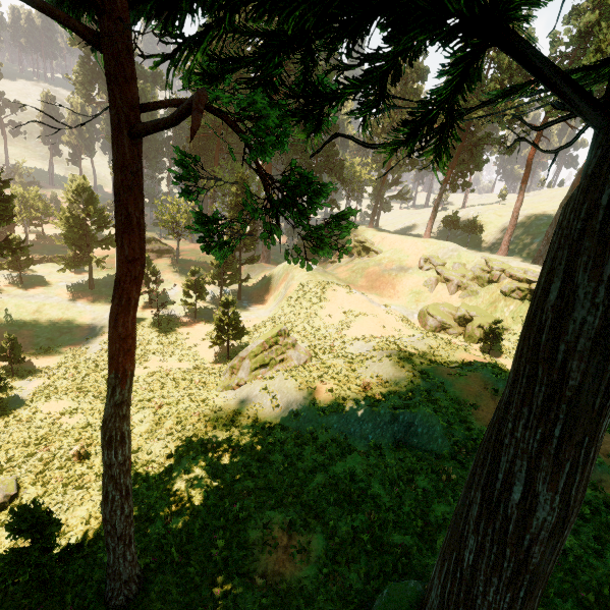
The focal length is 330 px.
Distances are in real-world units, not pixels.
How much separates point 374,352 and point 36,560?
18472 mm

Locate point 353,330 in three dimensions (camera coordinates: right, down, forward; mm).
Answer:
(4718, 2452, 31503)

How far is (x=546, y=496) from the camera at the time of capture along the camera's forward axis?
5.32 m

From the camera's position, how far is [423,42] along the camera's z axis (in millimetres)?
4623

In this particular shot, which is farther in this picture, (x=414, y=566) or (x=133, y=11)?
(x=414, y=566)

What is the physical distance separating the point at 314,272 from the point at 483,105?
117 ft

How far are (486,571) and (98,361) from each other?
99.9 ft

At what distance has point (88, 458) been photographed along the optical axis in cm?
1580

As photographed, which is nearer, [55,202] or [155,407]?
[155,407]

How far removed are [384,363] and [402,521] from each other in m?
9.70

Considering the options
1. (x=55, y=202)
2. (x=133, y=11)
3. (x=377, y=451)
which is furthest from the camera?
(x=55, y=202)

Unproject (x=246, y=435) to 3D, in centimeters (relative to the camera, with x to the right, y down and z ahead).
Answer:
(-299, 673, 1682)

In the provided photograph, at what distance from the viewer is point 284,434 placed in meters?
16.7

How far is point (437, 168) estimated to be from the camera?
2141 inches

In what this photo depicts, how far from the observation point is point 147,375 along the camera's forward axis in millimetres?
25917

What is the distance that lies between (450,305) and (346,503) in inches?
1177

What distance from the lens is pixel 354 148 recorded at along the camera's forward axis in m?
78.4

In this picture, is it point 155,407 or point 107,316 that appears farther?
point 107,316

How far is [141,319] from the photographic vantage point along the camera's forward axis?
36101mm

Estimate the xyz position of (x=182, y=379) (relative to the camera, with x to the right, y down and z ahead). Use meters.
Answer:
(-9.45, 5.75, 25.10)

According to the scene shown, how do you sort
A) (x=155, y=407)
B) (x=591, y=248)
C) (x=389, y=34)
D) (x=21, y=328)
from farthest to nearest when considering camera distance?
(x=21, y=328)
(x=155, y=407)
(x=389, y=34)
(x=591, y=248)

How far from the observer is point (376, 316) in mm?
34426

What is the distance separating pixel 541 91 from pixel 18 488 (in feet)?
69.7
